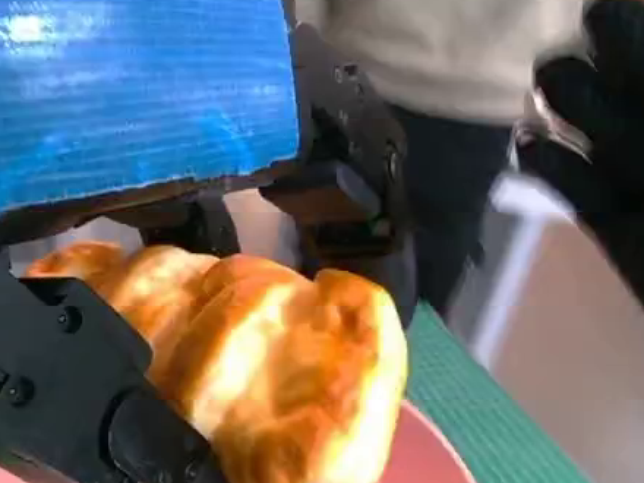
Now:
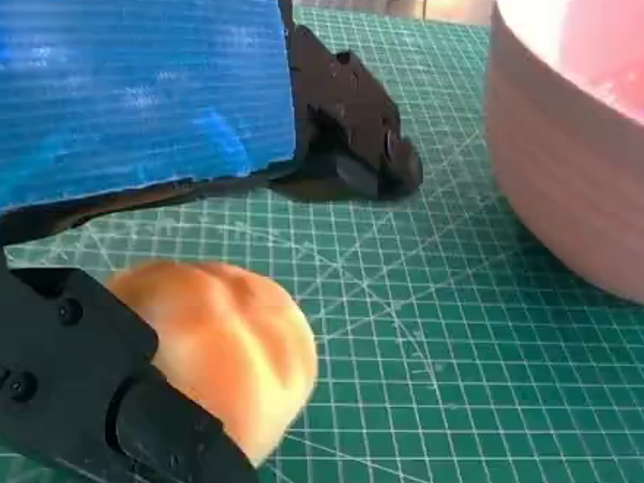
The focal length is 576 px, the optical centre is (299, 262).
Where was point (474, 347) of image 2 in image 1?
out of view
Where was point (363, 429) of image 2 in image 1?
out of view
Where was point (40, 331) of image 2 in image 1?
on the gripper
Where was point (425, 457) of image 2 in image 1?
out of view
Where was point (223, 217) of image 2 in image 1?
out of view
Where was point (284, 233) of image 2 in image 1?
out of view
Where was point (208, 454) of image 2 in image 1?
on the gripper
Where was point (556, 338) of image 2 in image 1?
out of view
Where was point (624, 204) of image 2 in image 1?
out of view
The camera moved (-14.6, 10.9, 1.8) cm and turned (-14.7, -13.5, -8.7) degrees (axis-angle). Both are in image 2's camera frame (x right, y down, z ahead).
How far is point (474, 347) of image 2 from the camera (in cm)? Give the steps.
Same point in image 1: out of view, so can't triangulate
Depth ≈ 22.0 cm
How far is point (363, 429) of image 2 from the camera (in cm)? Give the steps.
Same point in image 1: out of view, so can't triangulate
Depth ≈ 19.0 cm
